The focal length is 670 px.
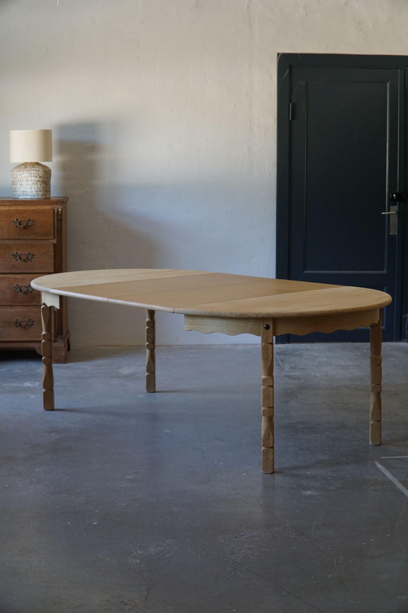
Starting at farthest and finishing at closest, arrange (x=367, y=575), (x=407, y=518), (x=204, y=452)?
(x=204, y=452)
(x=407, y=518)
(x=367, y=575)

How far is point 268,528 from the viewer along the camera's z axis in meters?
2.50

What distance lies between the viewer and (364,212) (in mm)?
5758

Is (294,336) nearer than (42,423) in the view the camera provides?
No

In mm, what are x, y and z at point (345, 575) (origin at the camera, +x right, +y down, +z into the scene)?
(463, 875, 2172)

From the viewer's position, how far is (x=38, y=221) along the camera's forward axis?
5.00 metres

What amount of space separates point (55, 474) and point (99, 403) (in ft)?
3.60

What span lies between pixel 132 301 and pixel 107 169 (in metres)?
2.82

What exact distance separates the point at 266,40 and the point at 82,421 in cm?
356

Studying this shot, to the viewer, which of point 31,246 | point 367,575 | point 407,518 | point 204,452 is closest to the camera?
point 367,575

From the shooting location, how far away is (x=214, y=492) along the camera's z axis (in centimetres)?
281

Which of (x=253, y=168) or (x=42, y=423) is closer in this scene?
(x=42, y=423)

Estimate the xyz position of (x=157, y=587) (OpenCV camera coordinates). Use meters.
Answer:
(-0.15, 0.89, 2.10)

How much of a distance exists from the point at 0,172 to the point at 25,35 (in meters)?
1.12

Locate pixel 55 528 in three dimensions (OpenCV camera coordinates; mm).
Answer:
(-557, 833, 2496)

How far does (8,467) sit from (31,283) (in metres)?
1.09

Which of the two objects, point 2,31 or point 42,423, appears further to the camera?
point 2,31

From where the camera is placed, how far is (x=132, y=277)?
3.91 metres

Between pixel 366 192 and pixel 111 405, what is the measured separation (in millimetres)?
3045

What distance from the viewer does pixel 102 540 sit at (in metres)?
2.40

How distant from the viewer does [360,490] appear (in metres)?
2.82

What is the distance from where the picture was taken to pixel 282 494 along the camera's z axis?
279 cm

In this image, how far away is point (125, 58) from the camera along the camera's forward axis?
18.0 feet
